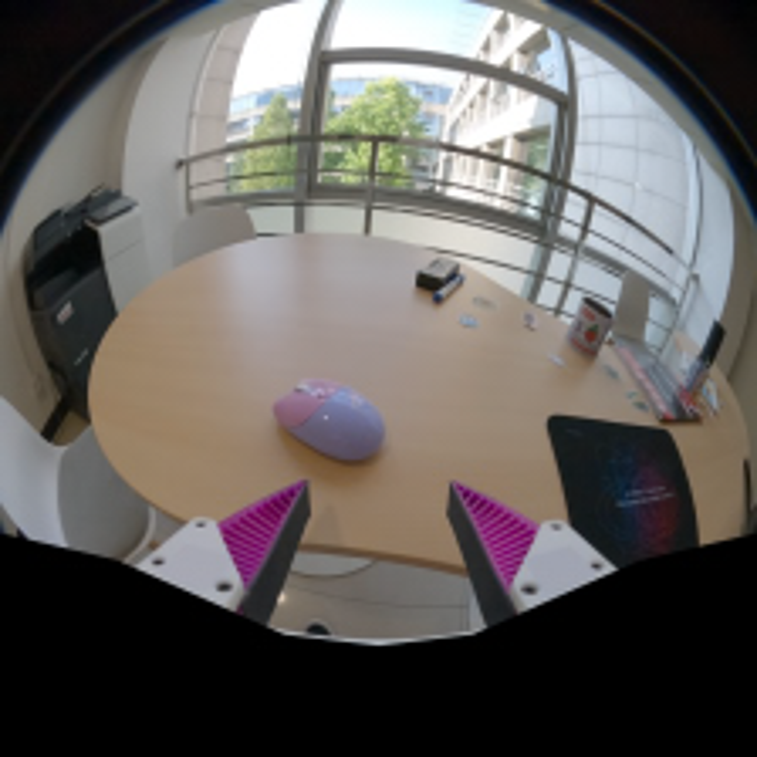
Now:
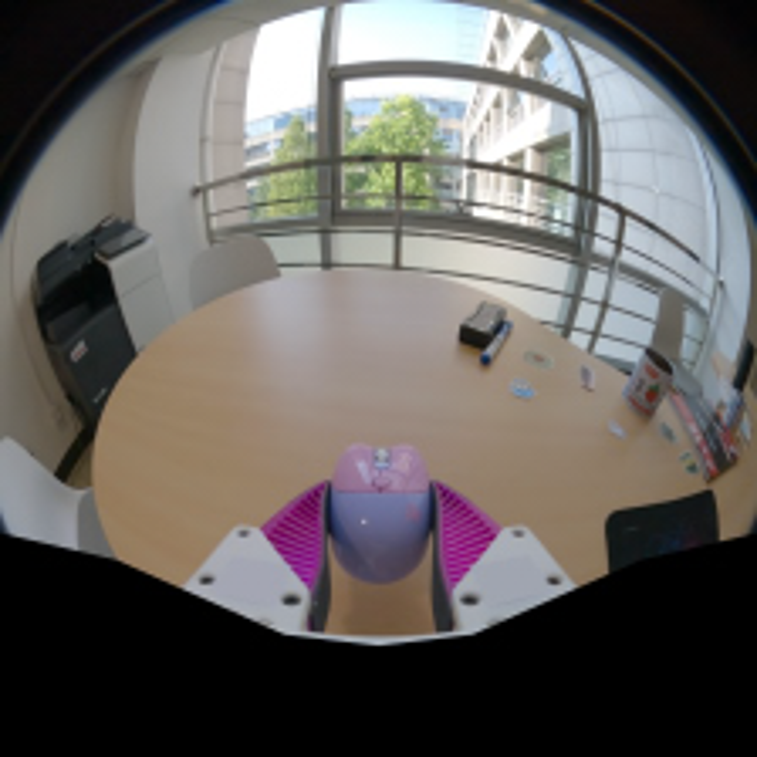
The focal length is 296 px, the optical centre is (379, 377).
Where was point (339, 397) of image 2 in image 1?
[312, 319]
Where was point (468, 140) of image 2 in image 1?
[449, 124]
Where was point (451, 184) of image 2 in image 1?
[427, 166]
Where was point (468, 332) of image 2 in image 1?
[423, 278]
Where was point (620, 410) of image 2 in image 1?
[562, 348]
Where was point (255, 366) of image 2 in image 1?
[239, 300]
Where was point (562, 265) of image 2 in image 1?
[527, 244]
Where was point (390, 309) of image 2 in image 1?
[357, 262]
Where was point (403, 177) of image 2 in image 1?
[379, 156]
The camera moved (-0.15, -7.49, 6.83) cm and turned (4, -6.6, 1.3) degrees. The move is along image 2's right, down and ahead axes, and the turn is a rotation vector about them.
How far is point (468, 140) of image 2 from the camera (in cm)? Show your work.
In image 1: (449, 124)
Lens distortion: too large to triangulate
Estimated depth ≈ 109.9 cm
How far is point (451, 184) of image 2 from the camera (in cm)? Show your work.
In image 1: (427, 166)
Lens distortion: too large to triangulate
Estimated depth ≈ 126.5 cm
